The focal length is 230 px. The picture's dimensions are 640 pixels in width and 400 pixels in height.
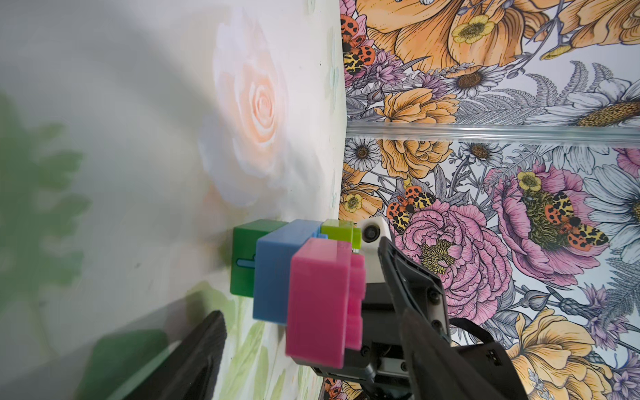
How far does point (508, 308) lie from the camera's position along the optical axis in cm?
63.3

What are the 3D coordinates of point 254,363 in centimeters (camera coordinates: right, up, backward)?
(-4.0, -9.3, -14.1)

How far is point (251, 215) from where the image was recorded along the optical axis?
0.391 feet

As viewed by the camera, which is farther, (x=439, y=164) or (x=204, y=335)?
(x=439, y=164)

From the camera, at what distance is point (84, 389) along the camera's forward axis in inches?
1.96

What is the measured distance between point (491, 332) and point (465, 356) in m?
0.57

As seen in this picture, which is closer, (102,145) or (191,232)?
(102,145)

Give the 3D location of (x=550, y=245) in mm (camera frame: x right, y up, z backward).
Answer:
(639, -119, -655)

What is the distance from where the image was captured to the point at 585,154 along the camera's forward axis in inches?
27.55

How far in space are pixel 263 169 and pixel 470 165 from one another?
2.641 ft

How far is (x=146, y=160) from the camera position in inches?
2.34

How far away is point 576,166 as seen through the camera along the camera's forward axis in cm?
69.6

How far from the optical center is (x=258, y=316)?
86 mm

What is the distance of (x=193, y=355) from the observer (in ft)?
0.23

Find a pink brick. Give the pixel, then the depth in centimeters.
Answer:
(320, 300), 7.4 centimeters

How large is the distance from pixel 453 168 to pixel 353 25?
52.7 centimetres

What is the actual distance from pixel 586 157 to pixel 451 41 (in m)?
0.61

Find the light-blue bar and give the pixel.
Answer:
[275, 276]

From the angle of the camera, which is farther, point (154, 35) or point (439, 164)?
point (439, 164)
